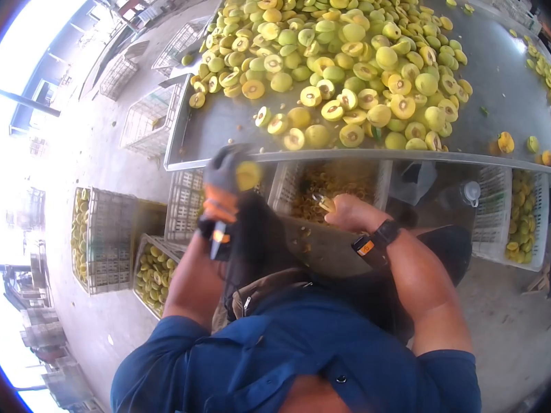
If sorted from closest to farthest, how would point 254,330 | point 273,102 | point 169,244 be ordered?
point 254,330 → point 273,102 → point 169,244

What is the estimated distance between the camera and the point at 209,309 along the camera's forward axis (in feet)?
1.198

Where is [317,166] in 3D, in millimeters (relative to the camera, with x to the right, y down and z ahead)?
(188, -178, 930)

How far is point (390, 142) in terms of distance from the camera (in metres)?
0.455

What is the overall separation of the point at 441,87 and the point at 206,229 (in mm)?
695

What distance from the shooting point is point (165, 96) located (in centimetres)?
109.8

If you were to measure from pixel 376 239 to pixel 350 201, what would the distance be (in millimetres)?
105

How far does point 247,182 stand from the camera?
15.85 inches

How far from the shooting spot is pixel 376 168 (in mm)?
873

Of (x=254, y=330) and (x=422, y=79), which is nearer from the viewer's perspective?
(x=254, y=330)

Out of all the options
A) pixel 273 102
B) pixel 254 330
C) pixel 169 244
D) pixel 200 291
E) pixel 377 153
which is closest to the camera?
pixel 254 330

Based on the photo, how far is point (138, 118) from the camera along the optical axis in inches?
47.51

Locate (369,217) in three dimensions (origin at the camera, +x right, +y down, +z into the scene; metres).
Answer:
(0.182, 0.023, 0.386)

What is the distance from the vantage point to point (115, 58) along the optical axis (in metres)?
2.888

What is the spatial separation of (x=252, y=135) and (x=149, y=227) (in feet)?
2.618

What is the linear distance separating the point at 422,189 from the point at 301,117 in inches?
23.91

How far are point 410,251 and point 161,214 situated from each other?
1.160 meters

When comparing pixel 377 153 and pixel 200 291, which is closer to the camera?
pixel 200 291

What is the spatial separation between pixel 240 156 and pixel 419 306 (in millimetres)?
407

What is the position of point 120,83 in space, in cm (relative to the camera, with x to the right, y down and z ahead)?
(-188.0, -147.5, 171.3)

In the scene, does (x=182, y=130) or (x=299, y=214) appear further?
(x=299, y=214)

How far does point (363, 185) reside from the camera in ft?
2.689

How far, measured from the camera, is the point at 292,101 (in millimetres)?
592
